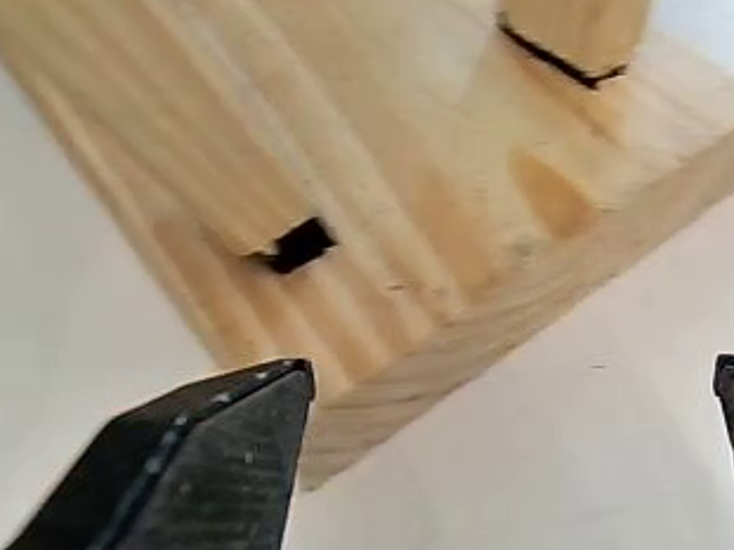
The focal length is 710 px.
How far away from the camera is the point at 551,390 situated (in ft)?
0.502

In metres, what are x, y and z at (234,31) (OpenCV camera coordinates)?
(-0.037, -0.070, 0.230)

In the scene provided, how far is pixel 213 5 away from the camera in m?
0.241

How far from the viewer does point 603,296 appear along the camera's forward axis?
0.167 m

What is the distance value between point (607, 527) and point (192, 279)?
105 millimetres

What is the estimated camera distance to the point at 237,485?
0.081 m

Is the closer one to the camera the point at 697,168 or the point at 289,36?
the point at 697,168

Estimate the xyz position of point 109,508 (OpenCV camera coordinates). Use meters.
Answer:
(-0.021, 0.020, 0.064)

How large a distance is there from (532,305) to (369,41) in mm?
98

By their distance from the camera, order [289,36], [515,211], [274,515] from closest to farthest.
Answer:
[274,515] < [515,211] < [289,36]

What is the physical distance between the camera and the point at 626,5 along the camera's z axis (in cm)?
17.3

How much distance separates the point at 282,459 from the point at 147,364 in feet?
0.314

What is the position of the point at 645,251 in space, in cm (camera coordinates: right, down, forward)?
(6.9, -0.7, 17.2)

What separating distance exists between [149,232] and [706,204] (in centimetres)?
13.7

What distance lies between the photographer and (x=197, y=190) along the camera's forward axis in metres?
0.151

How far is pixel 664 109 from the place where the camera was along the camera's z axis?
0.577 ft

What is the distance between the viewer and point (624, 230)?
0.164m

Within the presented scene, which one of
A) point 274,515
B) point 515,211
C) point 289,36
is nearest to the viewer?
point 274,515

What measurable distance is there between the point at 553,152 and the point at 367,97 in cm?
5.4

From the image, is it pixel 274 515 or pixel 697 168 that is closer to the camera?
pixel 274 515

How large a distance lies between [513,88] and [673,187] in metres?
0.051

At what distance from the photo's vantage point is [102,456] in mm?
72

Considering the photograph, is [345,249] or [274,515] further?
[345,249]
